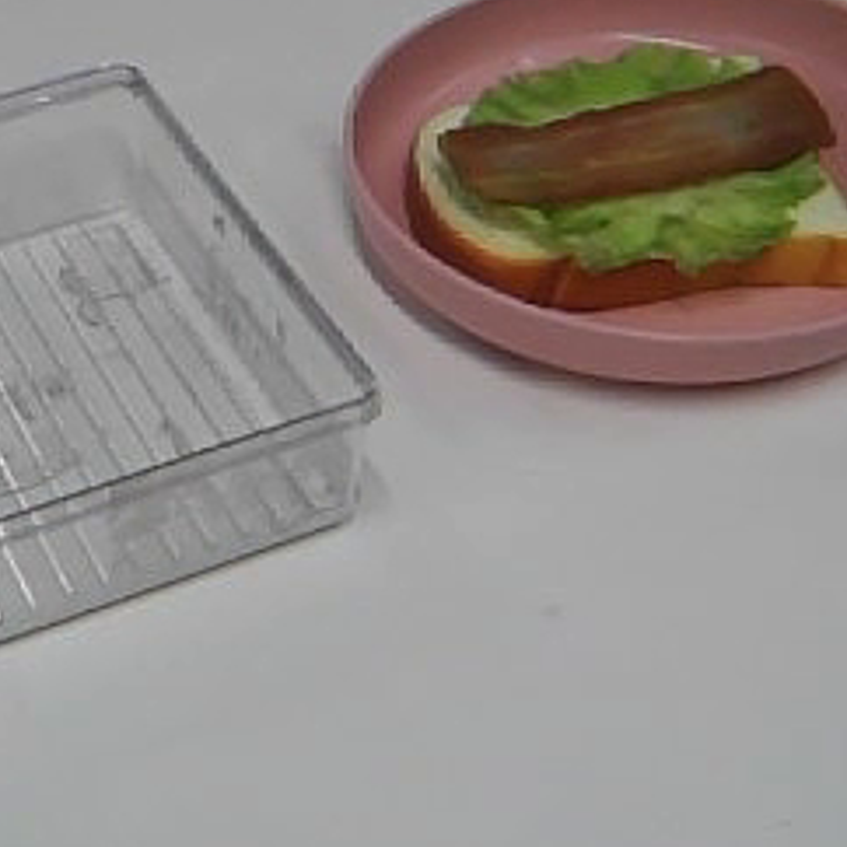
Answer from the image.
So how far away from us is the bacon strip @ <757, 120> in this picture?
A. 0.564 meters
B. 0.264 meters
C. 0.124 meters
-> A.
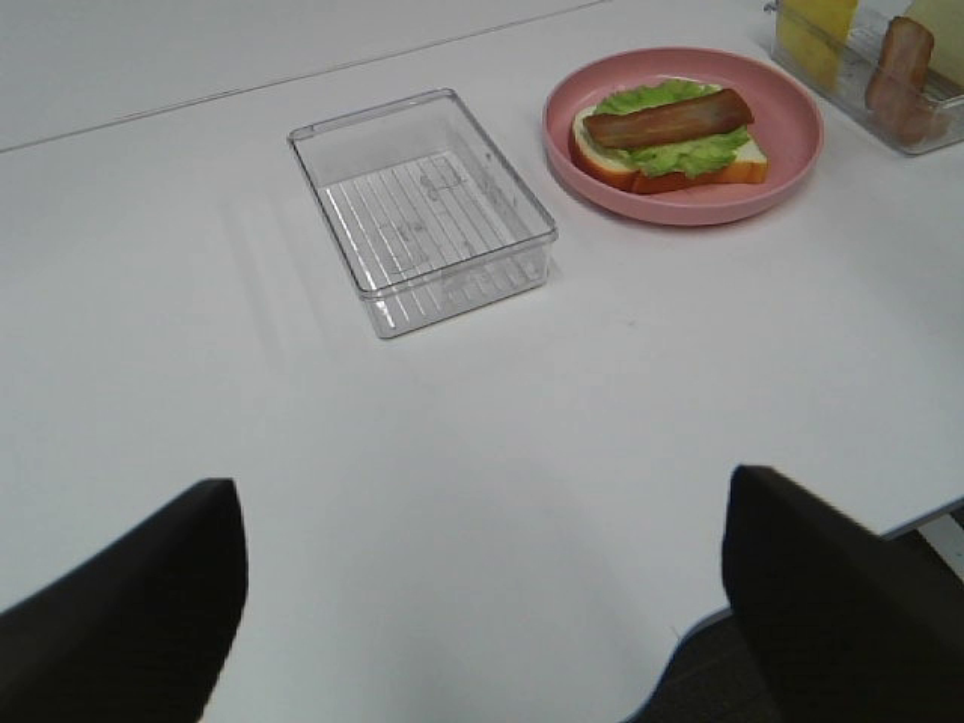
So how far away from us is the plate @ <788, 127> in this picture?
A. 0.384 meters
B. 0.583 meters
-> B.
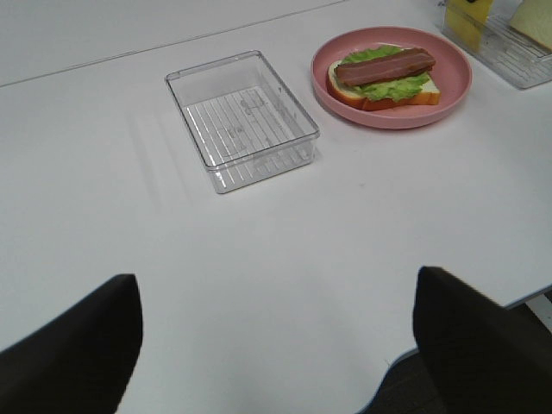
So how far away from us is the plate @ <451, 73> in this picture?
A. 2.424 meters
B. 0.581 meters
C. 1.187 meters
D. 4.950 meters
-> B.
